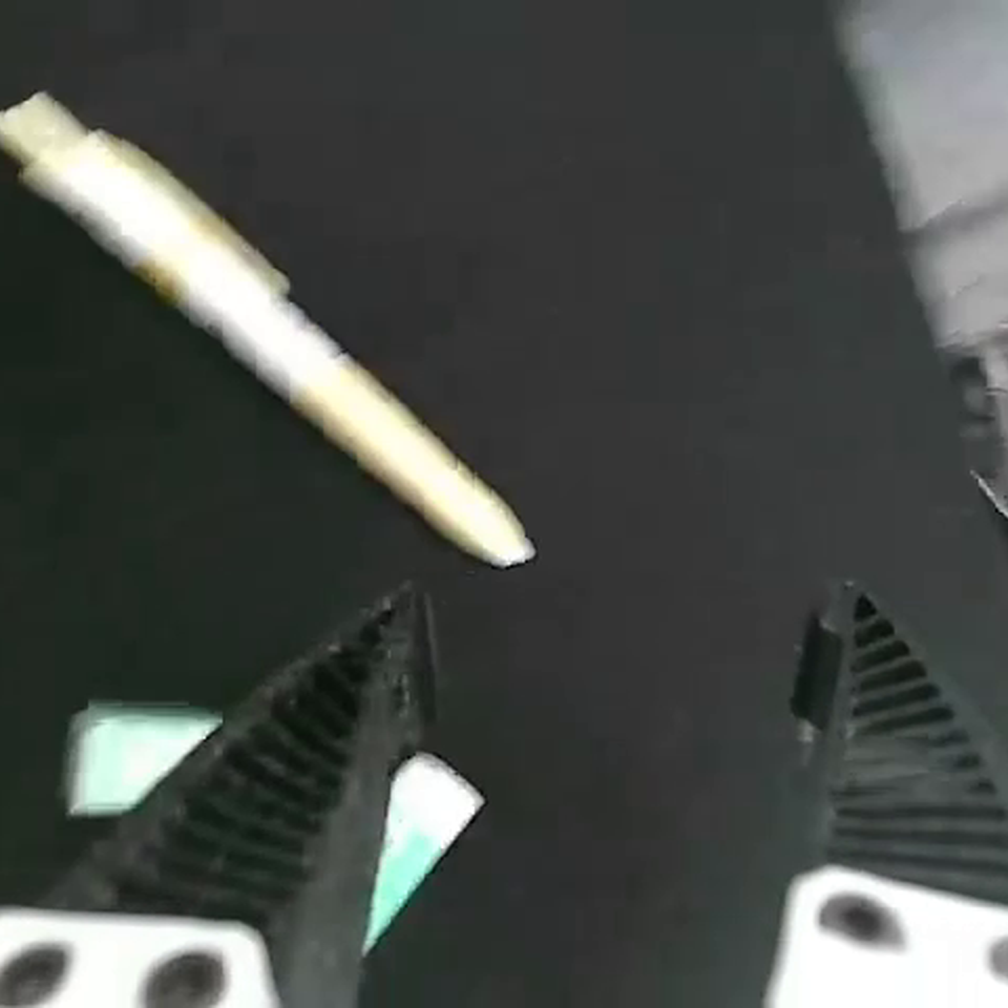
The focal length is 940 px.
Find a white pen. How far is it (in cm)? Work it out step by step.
Location: (101, 179)
Edge pixels: (13, 107), (531, 543)
Size in the image = √((531 − 13)² + (543 − 107)²) = 677 px
Real size ≈ 15.0 cm
Distance = focal length × real size / size in the image = 940 × 15.0 / 677 = 20.8 cm
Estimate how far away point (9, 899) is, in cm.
18.4
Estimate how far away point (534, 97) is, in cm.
25.5
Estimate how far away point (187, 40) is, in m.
0.209
